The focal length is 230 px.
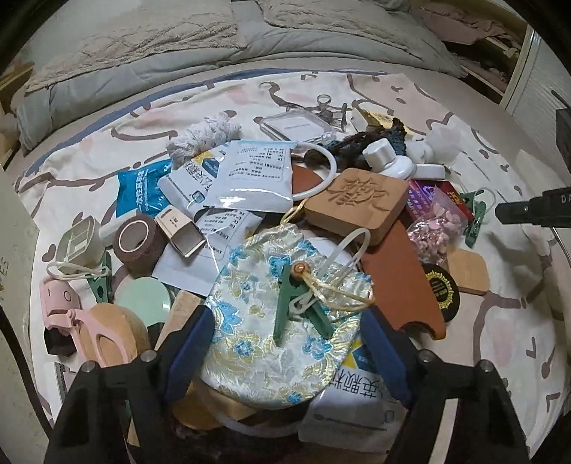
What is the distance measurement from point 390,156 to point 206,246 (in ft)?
0.56

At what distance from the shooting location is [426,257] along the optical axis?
0.515ft

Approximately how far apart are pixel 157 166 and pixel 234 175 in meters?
0.09

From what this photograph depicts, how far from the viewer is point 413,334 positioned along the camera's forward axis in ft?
0.44

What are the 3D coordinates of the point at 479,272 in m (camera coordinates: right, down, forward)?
(0.179, 0.033, 0.154)

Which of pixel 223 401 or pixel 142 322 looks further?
pixel 142 322

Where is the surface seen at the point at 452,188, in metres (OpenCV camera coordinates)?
(0.179, -0.051, 0.199)

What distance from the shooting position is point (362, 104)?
34.1 cm

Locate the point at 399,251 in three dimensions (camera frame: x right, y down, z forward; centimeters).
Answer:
(8.1, 1.3, 14.9)

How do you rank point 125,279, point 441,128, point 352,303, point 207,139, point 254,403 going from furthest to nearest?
point 441,128, point 207,139, point 125,279, point 352,303, point 254,403

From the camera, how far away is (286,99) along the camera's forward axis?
31.0 cm

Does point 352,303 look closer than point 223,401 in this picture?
No

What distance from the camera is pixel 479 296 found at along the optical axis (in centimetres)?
14.6

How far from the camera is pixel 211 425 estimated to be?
0.08 metres

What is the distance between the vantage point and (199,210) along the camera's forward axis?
0.17 m

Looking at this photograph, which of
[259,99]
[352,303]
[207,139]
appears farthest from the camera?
[259,99]

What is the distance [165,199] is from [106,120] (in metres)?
0.28

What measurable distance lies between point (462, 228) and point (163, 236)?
0.26 meters

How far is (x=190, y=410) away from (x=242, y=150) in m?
0.21

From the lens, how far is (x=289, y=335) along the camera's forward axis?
0.360 feet

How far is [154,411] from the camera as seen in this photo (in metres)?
0.04

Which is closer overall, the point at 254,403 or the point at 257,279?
the point at 254,403

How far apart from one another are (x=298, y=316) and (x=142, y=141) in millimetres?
304
